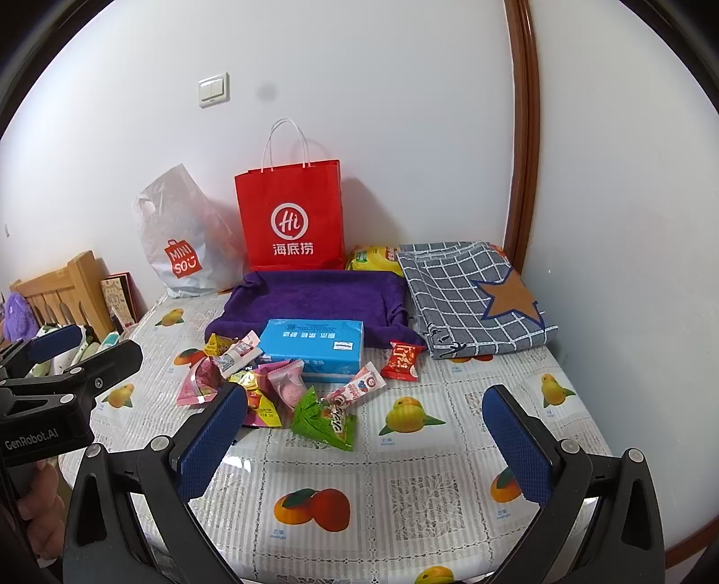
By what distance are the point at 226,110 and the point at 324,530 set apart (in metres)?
0.843

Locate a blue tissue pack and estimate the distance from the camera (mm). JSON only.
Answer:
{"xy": [315, 346], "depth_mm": 378}

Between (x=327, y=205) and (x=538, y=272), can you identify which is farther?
(x=538, y=272)

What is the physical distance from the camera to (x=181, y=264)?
553mm

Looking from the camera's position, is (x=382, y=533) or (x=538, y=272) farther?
(x=538, y=272)

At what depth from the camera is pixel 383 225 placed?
69.9 centimetres

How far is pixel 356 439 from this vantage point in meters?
0.313

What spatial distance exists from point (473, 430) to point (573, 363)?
371 mm

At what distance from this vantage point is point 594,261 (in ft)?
1.351

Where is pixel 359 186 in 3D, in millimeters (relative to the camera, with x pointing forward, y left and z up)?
(643, 14, 296)

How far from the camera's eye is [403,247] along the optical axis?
66.4 centimetres

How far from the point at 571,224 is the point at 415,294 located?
1.316 feet

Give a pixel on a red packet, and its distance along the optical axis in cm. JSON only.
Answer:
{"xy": [402, 362], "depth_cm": 40.1}

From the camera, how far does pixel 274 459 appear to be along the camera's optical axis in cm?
28.3

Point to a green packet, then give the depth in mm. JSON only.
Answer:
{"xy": [321, 422], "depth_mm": 290}

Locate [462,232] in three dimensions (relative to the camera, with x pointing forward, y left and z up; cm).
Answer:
(71.1, -26.7, 20.3)

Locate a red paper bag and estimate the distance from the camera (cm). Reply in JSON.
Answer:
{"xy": [290, 216], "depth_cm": 55.8}

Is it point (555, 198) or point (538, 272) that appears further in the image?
point (538, 272)

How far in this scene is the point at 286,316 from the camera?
1.732 ft

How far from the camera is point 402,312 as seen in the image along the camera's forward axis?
0.484m

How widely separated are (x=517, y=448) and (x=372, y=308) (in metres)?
0.473
